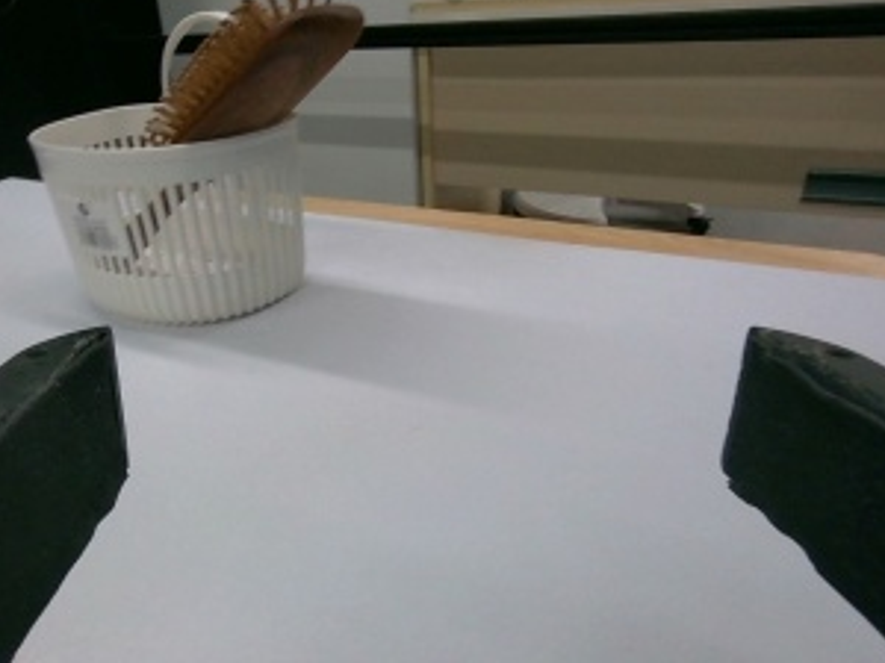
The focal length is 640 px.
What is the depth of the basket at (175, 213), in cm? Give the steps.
Physical size ≈ 13.2 cm
Edge pixels: (57, 215), (299, 215)
Size in pixels = 299 - 57 = 242 px
Distance from the camera = focal length × physical size / size in pixels = 640 × 13.2 / 242 = 34.9 cm
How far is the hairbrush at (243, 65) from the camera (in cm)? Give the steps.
Physical size ≈ 5.1 cm
Edge pixels: (211, 36), (290, 108)
Size in pixels = √((290 - 211)² + (108 - 36)²) = 107 px
Distance from the camera = focal length × physical size / size in pixels = 640 × 5.1 / 107 = 30.5 cm
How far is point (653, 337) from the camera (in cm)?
31.2
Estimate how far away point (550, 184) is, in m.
1.473
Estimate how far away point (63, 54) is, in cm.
151.7
